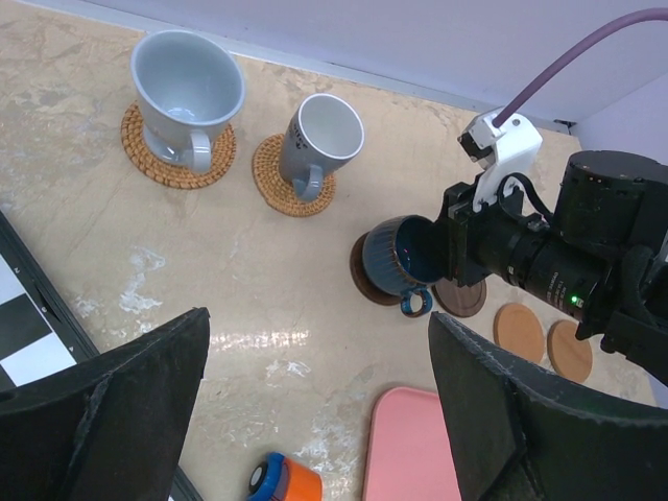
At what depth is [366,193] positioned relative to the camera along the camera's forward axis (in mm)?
498

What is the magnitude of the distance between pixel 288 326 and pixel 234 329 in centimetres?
5.4

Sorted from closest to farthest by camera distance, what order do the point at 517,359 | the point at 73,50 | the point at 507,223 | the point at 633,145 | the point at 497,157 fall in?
the point at 517,359 < the point at 497,157 < the point at 507,223 < the point at 73,50 < the point at 633,145

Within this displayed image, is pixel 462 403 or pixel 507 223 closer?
pixel 462 403

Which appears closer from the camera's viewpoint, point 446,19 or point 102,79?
point 102,79

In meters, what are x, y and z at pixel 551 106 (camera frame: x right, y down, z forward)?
(0.388, -0.270, 0.741)

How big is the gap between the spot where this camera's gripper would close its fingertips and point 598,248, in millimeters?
222

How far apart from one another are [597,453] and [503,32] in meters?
0.618

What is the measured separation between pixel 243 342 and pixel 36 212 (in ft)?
0.674

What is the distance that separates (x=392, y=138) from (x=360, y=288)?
22.0cm

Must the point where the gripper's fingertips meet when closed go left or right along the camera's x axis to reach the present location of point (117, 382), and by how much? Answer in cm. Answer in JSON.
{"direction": "left", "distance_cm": 3.9}

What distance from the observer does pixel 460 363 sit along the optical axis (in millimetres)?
111

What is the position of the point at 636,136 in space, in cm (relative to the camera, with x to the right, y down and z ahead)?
(52.7, -21.0, 71.8)

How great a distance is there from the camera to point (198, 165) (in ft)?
1.056

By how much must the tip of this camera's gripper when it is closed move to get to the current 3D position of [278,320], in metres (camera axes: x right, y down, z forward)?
(-0.054, 0.042, 0.255)

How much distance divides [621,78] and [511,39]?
0.272m

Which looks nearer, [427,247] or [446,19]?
[427,247]

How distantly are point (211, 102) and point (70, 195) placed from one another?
146 mm

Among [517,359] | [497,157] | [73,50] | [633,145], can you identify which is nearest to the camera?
[517,359]

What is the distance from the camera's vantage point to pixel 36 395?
0.073 metres

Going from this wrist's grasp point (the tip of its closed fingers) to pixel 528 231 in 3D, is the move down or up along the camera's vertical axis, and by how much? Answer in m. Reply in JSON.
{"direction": "up", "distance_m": 0.043}

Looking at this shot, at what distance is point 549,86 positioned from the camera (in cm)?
67.8

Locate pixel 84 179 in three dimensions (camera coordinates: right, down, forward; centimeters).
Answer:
(-22.7, -6.6, 35.6)

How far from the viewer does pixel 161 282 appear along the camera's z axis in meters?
0.363

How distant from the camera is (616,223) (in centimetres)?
25.9

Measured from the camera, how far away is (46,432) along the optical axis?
2.52 inches

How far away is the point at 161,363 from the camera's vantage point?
0.106 m
